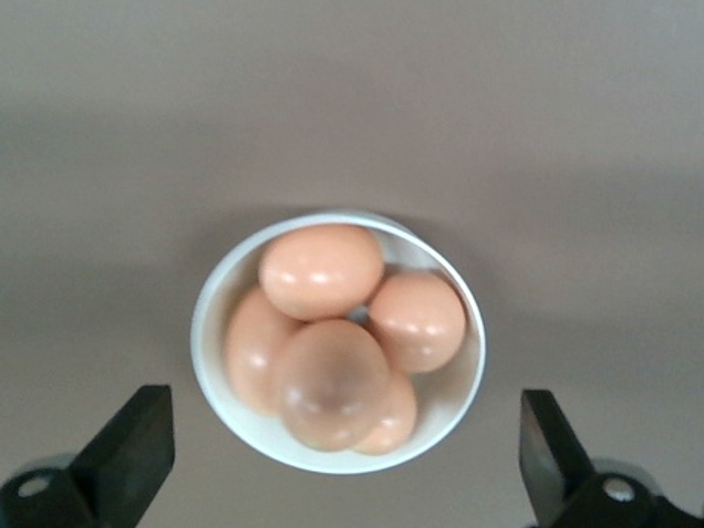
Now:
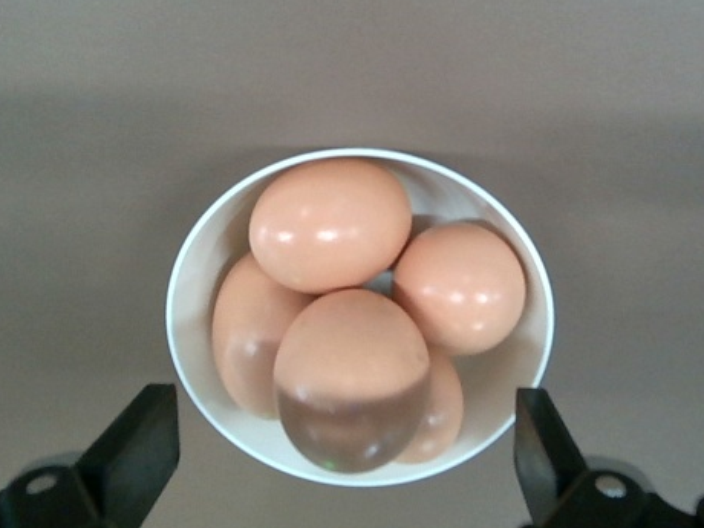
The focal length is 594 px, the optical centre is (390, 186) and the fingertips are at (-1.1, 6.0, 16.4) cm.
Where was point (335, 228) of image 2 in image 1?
[326, 273]
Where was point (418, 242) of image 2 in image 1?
[388, 285]
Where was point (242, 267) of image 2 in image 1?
[253, 294]
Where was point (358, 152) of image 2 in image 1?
[346, 219]
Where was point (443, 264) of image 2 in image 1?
[404, 303]
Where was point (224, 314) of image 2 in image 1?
[237, 330]
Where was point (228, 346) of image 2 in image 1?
[239, 355]
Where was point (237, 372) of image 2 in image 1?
[244, 377]
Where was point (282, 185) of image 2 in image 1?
[286, 240]
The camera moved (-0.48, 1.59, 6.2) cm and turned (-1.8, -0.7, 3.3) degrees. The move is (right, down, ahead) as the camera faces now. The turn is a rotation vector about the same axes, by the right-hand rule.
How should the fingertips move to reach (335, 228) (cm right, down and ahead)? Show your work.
In image 1: (326, 273)
Lens distortion: small
With the camera's turn undone = (326, 273) rotated by (1.8, 0.7, -3.3) degrees = (338, 257)
Disparity in y = 257 − 228 = 29 px
Pixels from centre = 257 − 186 = 71 px
Depth = (focal length × move down − pixels from centre × move ahead) ÷ disparity = (594 × 1.59 − 71 × 6.2) ÷ 29 = (944.46 − 440.2) ÷ 29 = 504.26 ÷ 29 = 17.4 cm
Right of the camera = (x − centre x) × depth ÷ focal length = (335 − 390) × 17.4 ÷ 594 = -1.6 cm
Down from the camera = (y − centre y) × depth ÷ focal length = (228 − 186) × 17.4 ÷ 594 = 1.2 cm
Offset = (right, down, depth) − fingertips = (-1.6, 1.2, 17.4) − (-1.1, 6.0, 16.4) = (-0.5, -4.8, 1.0) cm
Between the fingers? no
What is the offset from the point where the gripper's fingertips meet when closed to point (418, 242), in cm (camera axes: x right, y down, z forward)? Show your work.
In image 1: (388, 285)
Lens distortion: small
With the camera's turn undone = (388, 285) rotated by (1.8, 0.7, -3.3) degrees = (400, 266)
Disparity in y = 266 − 242 = 24 px
Pixels from centre = 266 − 186 = 80 px
Depth = (focal length × move down − pixels from centre × move ahead) ÷ disparity = (594 × 1.59 − 80 × 6.2) ÷ 24 = (944.46 − 496) ÷ 24 = 448.46 ÷ 24 = 18.7 cm
Right of the camera = (x − centre x) × depth ÷ focal length = (418 − 390) × 18.7 ÷ 594 = 0.9 cm
Down from the camera = (y − centre y) × depth ÷ focal length = (242 − 186) × 18.7 ÷ 594 = 1.8 cm
Offset = (right, down, depth) − fingertips = (0.9, 1.8, 18.7) − (-1.1, 6.0, 16.4) = (2.0, -4.2, 2.3) cm
Between the fingers? no
